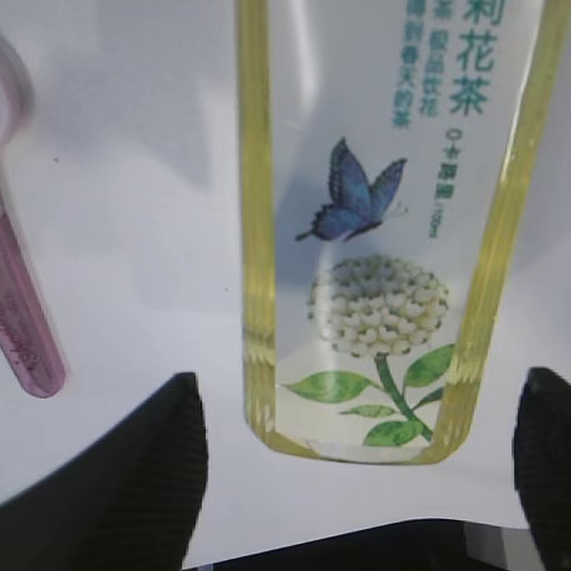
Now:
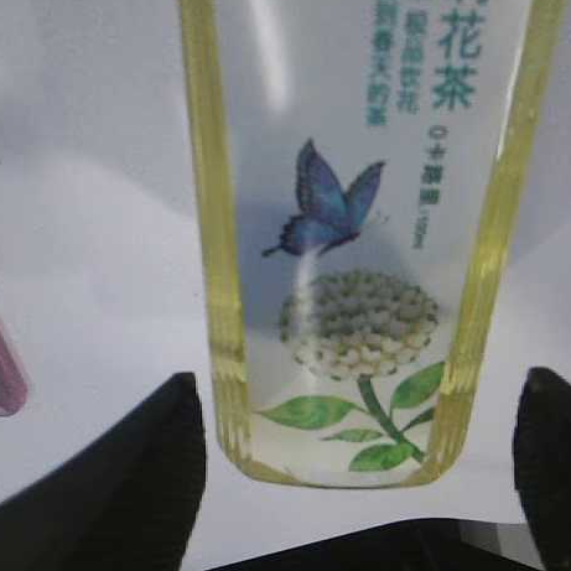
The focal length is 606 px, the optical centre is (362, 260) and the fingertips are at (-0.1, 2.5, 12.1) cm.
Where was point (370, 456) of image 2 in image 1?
[384, 432]
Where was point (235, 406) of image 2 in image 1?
[264, 386]
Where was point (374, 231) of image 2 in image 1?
[394, 220]
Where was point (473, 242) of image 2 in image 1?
[482, 235]
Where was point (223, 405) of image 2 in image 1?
[252, 386]
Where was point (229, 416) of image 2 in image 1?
[257, 395]
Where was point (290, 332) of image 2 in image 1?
[316, 311]
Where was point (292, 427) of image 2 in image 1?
[314, 401]
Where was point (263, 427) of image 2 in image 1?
[287, 400]
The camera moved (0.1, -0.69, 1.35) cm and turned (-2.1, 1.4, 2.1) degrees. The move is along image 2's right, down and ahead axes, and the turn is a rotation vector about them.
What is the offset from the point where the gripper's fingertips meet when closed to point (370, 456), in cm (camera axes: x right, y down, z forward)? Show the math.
Match in image 1: (384, 432)
Lens distortion: small
Without the rotation = (384, 432) rotated by (2.1, -1.4, -2.1) degrees = (375, 407)
Disparity in y = 407 − 456 = -49 px
Pixels from centre = 407 − 260 = 147 px
Depth = (focal length × move down − pixels from centre × move ahead) ÷ disparity = (606 × (-0.69) − 147 × 1.35) ÷ (-49) = (-418.14 − 198.45) ÷ (-49) = -616.59 ÷ (-49) = 12.6 cm
Right of the camera = (x − centre x) × depth ÷ focal length = (370 − 362) × 12.6 ÷ 606 = 0.2 cm
Down from the camera = (y − centre y) × depth ÷ focal length = (456 − 260) × 12.6 ÷ 606 = 4.1 cm
From the fingertips = (right, down, depth) − fingertips = (0.2, 4.1, 12.6) − (-0.1, 2.5, 12.1) = (0.3, 1.6, 0.5) cm
Would the fingertips close on that exact spot? maybe
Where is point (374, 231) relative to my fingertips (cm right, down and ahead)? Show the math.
Match in image 1: (394, 220)
Lens distortion: small
Without the rotation = (394, 220) rotated by (2.1, -1.4, -2.1) degrees = (377, 197)
Disparity in y = 197 − 231 = -34 px
Pixels from centre = 197 − 260 = -63 px
Depth = (focal length × move down − pixels from centre × move ahead) ÷ disparity = (606 × (-0.69) − (-63) × 1.35) ÷ (-34) = (-418.14 − (-85.05)) ÷ (-34) = -333.09 ÷ (-34) = 9.8 cm
Right of the camera = (x − centre x) × depth ÷ focal length = (374 − 362) × 9.8 ÷ 606 = 0.2 cm
Down from the camera = (y − centre y) × depth ÷ focal length = (231 − 260) × 9.8 ÷ 606 = -0.5 cm
From the fingertips = (right, down, depth) − fingertips = (0.2, -0.5, 9.8) − (-0.1, 2.5, 12.1) = (0.3, -3.0, -2.3) cm
Would the fingertips close on that exact spot? no
